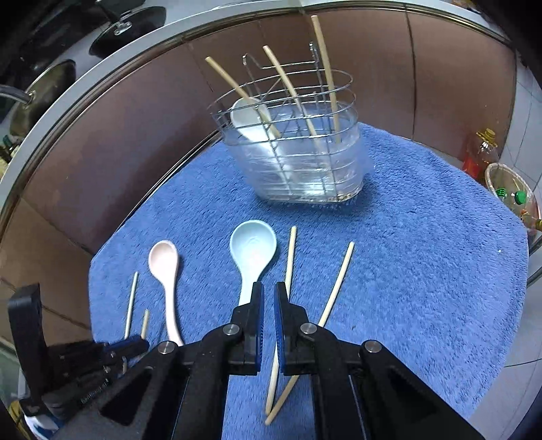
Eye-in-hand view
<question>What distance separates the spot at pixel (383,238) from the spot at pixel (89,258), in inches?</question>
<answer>25.7 inches</answer>
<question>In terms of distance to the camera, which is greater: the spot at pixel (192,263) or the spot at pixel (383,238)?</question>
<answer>the spot at pixel (192,263)</answer>
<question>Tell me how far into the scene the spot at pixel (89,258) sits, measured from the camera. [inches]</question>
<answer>16.3 inches</answer>
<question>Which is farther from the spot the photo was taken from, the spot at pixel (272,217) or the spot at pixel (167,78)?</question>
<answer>the spot at pixel (167,78)</answer>
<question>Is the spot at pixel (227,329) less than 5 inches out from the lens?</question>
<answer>yes</answer>
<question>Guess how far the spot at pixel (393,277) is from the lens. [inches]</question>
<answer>6.7 inches</answer>
